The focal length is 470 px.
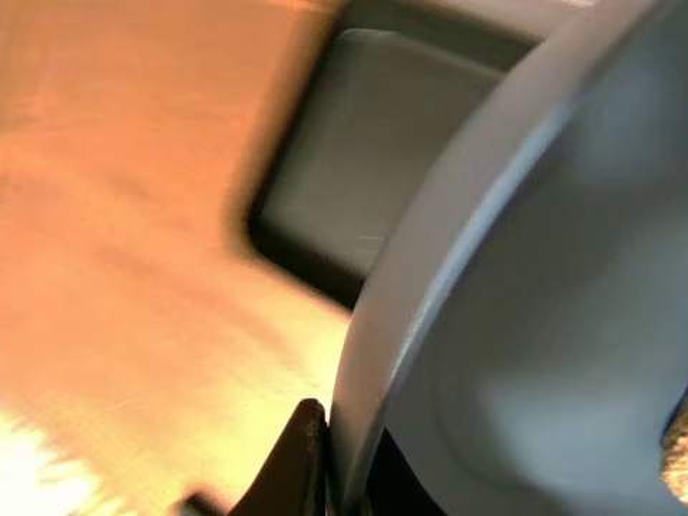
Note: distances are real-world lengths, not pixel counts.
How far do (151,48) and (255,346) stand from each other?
0.274m

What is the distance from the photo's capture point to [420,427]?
0.412ft

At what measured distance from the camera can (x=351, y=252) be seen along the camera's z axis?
1.098 ft

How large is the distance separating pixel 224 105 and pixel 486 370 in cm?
32.3

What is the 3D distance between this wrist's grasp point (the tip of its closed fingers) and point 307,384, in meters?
0.261

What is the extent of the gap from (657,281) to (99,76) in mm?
455

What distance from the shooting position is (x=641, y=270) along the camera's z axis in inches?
4.98

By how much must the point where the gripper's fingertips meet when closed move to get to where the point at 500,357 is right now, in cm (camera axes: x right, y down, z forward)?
(4.5, -0.7, 3.2)

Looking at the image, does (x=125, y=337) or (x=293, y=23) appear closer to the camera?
(x=293, y=23)

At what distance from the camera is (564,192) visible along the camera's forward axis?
109 mm

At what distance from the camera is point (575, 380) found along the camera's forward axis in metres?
0.135

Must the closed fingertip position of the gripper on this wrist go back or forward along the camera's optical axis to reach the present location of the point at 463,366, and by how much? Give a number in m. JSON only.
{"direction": "forward", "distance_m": 0.029}

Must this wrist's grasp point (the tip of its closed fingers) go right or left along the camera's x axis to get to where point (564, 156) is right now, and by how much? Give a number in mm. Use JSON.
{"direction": "right", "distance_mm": 51}

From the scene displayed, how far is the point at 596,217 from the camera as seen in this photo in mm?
116

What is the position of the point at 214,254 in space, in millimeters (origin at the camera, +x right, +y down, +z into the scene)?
(-106, -3, 379)

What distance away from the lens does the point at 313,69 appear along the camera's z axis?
1.138 feet

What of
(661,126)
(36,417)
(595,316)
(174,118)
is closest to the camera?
(661,126)

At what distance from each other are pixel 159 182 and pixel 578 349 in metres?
0.361

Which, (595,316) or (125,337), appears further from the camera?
(125,337)

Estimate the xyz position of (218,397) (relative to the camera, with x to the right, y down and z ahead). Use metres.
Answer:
(-0.103, 0.114, 0.378)

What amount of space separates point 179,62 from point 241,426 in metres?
0.307

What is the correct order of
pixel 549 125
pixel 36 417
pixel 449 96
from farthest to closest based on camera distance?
1. pixel 36 417
2. pixel 449 96
3. pixel 549 125

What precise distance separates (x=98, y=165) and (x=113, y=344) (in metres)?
0.164

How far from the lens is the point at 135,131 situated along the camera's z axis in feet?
1.333

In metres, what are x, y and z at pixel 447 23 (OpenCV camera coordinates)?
(0.068, -0.153, 0.305)

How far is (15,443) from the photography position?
0.449 m

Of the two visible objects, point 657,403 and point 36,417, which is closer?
point 657,403
